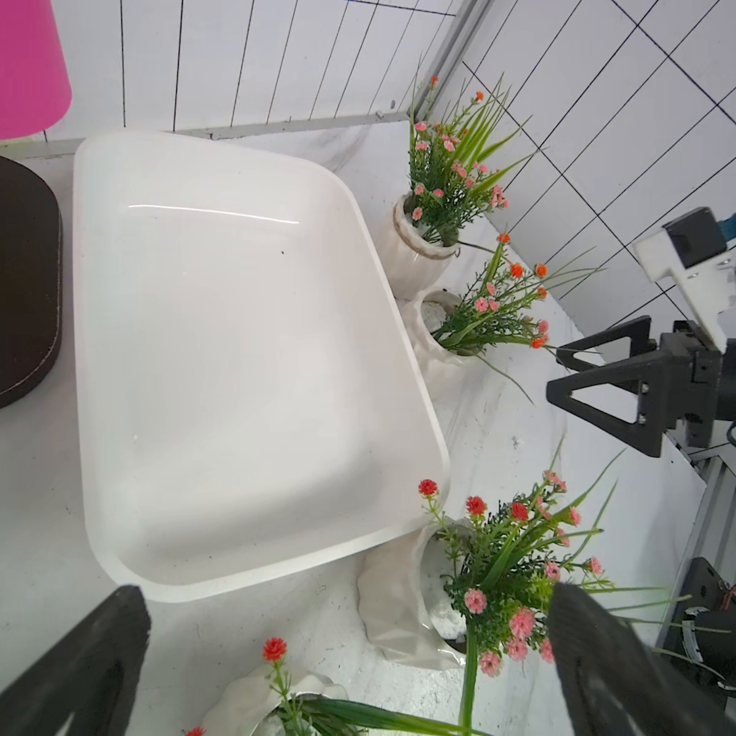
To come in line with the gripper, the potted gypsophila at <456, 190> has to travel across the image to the left.
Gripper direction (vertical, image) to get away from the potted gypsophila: down.
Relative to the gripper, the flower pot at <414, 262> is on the right.
